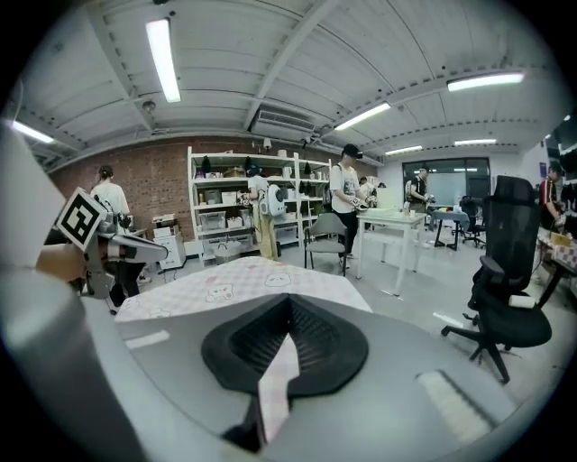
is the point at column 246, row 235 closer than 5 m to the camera yes
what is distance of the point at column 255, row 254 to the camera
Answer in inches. That's 95.3 in.
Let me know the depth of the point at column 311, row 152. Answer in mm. Somewhere near 3696 mm.
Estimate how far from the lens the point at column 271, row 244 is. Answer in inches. Its depth is about 79.8 in.
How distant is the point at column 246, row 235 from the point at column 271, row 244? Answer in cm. My estimate is 59.2 cm.
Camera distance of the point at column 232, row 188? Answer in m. It's about 2.527 m away.
